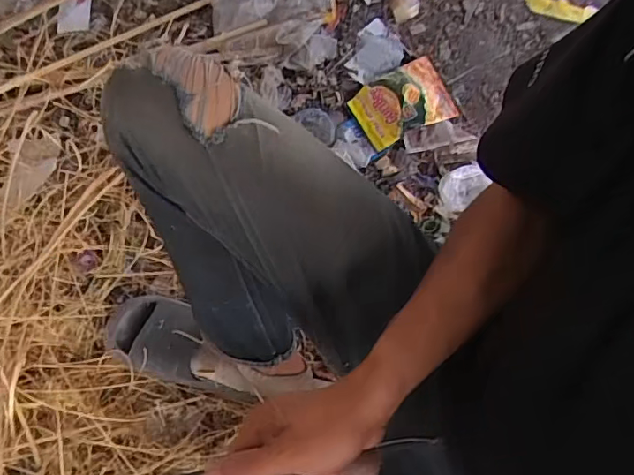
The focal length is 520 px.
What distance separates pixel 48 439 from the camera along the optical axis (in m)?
0.742

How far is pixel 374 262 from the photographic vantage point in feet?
1.687

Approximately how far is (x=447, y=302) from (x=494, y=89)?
27.59 inches

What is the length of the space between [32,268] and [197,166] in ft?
1.751

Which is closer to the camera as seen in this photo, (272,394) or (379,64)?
(272,394)

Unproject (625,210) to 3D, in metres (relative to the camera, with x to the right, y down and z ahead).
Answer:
(0.243, -0.021, 0.412)

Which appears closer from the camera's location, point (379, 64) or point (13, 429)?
point (13, 429)

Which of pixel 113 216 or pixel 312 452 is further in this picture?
pixel 113 216

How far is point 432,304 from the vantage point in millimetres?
420

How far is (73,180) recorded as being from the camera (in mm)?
902

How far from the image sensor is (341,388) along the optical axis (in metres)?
0.389

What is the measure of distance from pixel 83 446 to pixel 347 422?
55.2 cm

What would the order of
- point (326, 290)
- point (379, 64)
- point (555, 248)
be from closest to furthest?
point (555, 248), point (326, 290), point (379, 64)

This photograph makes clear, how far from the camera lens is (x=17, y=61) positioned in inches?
41.18

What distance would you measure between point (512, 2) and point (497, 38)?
0.098 metres

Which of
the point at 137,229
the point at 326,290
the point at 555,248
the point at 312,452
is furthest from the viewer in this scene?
the point at 137,229

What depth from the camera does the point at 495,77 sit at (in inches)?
39.36

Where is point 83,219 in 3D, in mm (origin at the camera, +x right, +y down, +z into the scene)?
(-395, -31, 882)

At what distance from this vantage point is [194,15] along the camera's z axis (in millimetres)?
1040

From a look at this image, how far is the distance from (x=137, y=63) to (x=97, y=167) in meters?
0.530

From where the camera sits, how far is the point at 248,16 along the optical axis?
1.031 metres

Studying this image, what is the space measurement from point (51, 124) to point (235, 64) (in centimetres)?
65.3

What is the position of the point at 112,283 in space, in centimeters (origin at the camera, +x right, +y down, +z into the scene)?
(-32.9, 7.5, 84.1)
